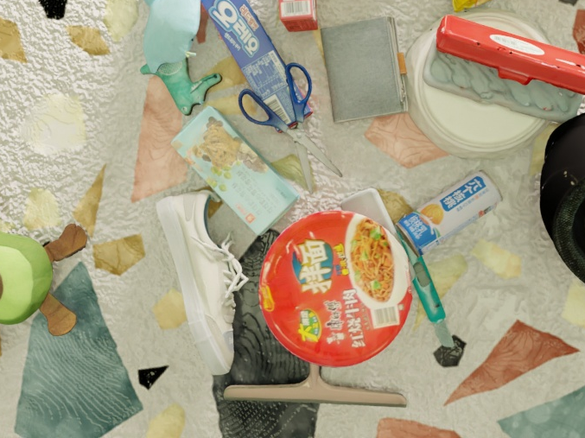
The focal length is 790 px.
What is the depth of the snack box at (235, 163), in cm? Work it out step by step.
Edges: (186, 123), (280, 217)
Real size across the view: about 17.8 cm
Size in the image = sqrt((280 - 186)^2 + (217 - 123)^2) = 133 px
Depth = focal length * real size / size in the image = 790 * 17.8 / 133 = 105.7 cm
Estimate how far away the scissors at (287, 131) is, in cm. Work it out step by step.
Edges: (283, 70), (342, 175)
Real size across the view: about 15.5 cm
Size in the image = sqrt((342 - 283)^2 + (175 - 70)^2) = 120 px
Depth = focal length * real size / size in the image = 790 * 15.5 / 120 = 102.0 cm
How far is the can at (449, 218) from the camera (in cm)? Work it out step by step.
Edges: (406, 239), (494, 183)
Real size across the view: about 13.6 cm
Size in the image = sqrt((494 - 406)^2 + (239 - 183)^2) = 104 px
Depth = focal length * real size / size in the image = 790 * 13.6 / 104 = 103.3 cm
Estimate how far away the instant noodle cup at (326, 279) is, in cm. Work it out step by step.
Edges: (336, 209), (336, 366)
Real size across the view: about 20.1 cm
Size in the image = 366 - 209 = 157 px
Depth = focal length * real size / size in the image = 790 * 20.1 / 157 = 101.1 cm
